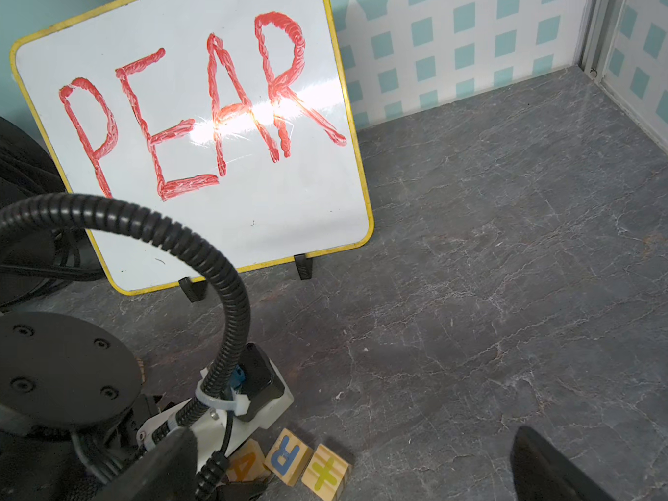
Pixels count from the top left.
Q: Tell me the sideways distance I'd have to cover to line up with the whiteboard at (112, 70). I need it in cm.
A: left by 26.1
Q: From the wrist camera, does the block at (328, 470) show up left or right of the gripper?
A: left
Q: What is the vertical displacement of the whiteboard from the gripper axis in the end effector's frame (cm)?
A: up by 10.6
Q: how far forward along the gripper's axis is the whiteboard relative to the finger tips
I need it in cm.
A: 33.4
Q: Given the gripper's current pointing direction, how far ahead of the fingertips is the block at (328, 470) (cm)?
A: 10.5
Q: Check the wrist cam and decide if the hand goes up or down to aim at the block at (328, 470).
A: down
